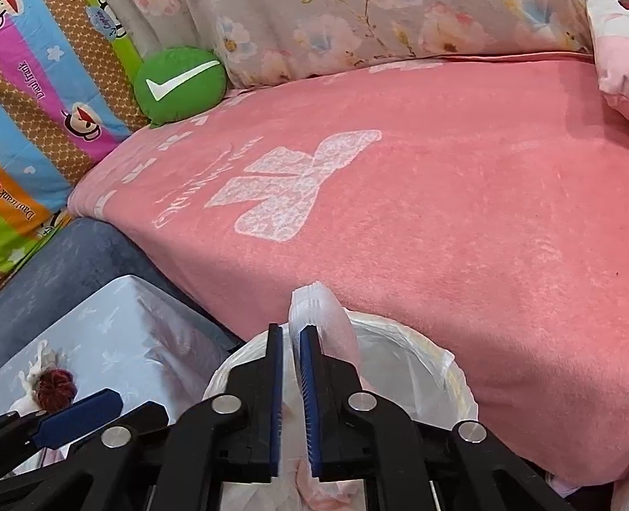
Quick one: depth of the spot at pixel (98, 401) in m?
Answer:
About 0.154 meters from the camera.
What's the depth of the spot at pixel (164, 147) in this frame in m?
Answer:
Estimated at 0.915 meters.
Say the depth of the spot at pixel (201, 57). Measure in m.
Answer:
Estimated at 1.091 meters.
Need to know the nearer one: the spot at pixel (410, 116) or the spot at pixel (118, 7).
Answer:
Should be the spot at pixel (410, 116).
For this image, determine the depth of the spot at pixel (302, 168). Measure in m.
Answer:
Estimated at 0.536 meters.
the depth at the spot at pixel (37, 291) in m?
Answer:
Close to 0.711 meters.
